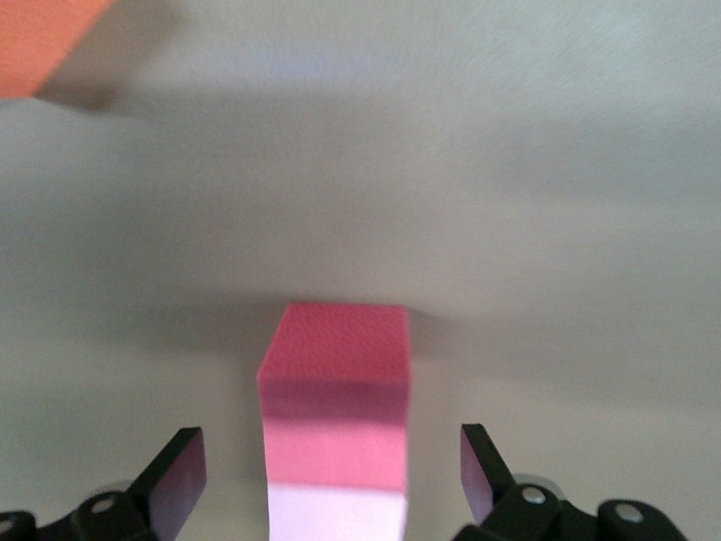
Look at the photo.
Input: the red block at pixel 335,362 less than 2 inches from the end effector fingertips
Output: Yes.
